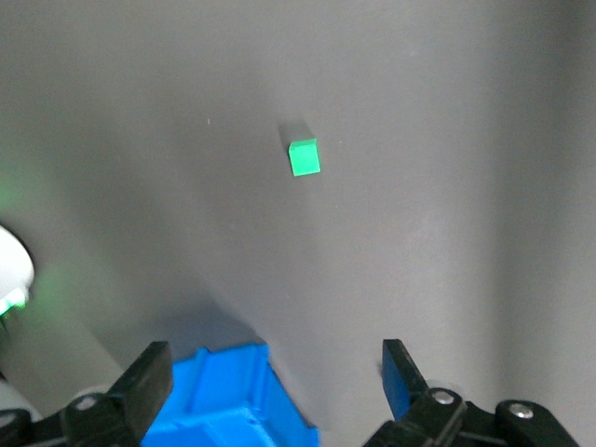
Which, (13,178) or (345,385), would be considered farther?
(345,385)

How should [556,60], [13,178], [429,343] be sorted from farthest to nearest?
1. [429,343]
2. [13,178]
3. [556,60]

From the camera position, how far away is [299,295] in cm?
61.0

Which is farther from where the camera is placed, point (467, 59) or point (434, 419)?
point (467, 59)

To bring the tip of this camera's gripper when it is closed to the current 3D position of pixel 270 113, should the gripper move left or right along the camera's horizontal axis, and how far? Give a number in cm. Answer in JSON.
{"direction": "left", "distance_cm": 2.9}

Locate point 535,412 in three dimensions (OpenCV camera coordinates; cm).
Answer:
(6.2, 4.9, 9.4)

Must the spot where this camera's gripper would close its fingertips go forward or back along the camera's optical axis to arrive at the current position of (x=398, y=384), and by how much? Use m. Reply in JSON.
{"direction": "back", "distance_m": 0.039}

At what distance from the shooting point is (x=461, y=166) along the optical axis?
19.20 inches

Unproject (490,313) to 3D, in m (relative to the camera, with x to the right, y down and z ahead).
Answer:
(0.322, 0.146, 0.609)

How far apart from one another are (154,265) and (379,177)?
1.272ft

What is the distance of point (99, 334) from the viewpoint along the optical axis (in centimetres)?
68.1

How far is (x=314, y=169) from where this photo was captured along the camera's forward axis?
1.536 ft

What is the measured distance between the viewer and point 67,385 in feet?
2.497

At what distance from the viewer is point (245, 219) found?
54.4 cm

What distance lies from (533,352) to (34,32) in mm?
901

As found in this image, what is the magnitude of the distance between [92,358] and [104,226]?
1.056 feet

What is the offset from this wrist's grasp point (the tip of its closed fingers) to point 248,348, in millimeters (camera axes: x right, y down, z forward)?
(-86, 159, 494)

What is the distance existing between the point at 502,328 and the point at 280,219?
43.3 centimetres

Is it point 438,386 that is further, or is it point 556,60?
point 438,386

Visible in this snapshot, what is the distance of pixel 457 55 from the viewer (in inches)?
16.61

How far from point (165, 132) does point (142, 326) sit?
0.375 metres

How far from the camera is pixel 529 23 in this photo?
40.3cm

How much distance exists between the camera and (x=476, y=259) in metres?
0.558

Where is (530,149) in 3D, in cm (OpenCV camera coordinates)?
(30.2, -10.3, 47.1)

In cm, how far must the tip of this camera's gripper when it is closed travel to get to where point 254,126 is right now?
37.1

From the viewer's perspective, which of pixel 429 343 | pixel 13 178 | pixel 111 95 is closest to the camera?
pixel 111 95

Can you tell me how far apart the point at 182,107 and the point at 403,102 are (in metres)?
0.284
